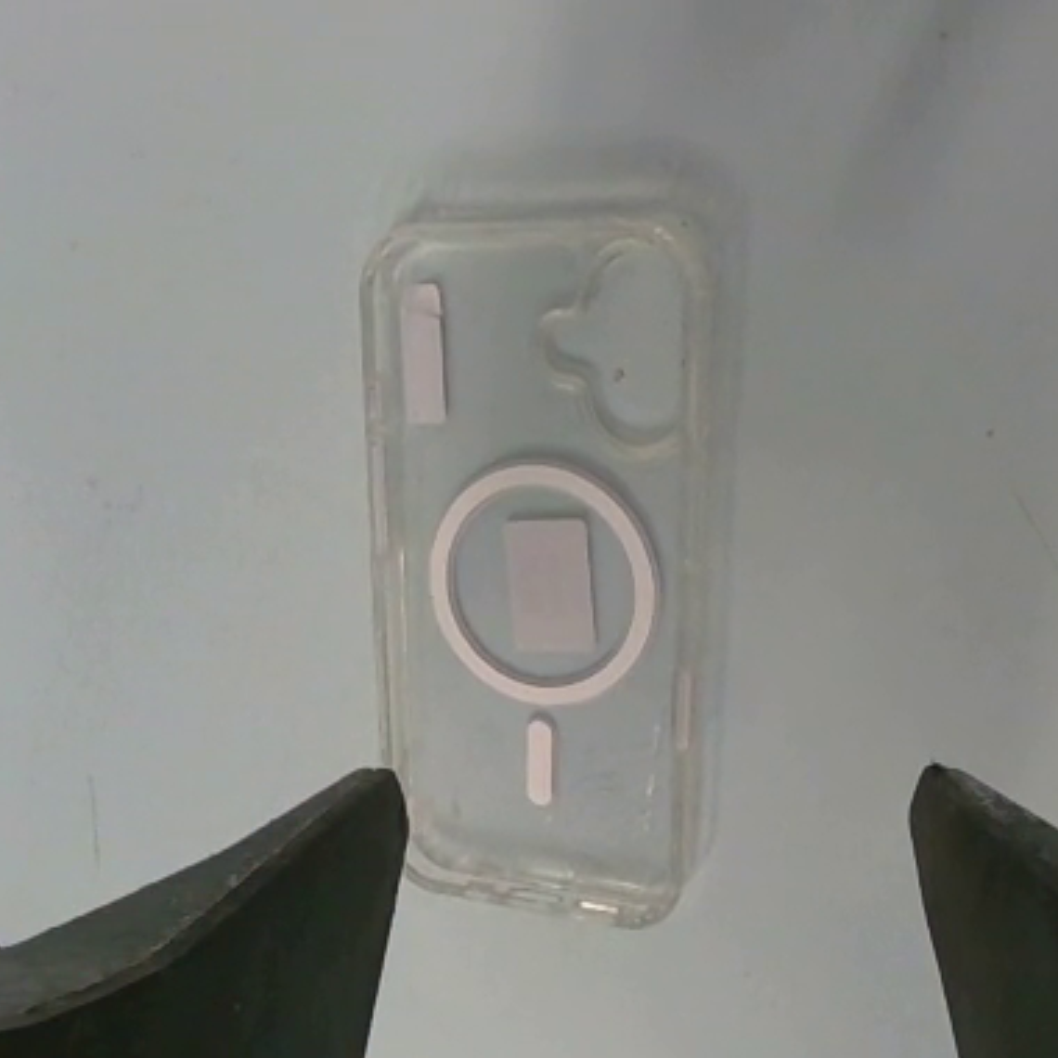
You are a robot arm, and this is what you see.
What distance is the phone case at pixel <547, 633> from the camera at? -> ~25.1 centimeters
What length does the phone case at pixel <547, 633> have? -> ~15.8 centimeters
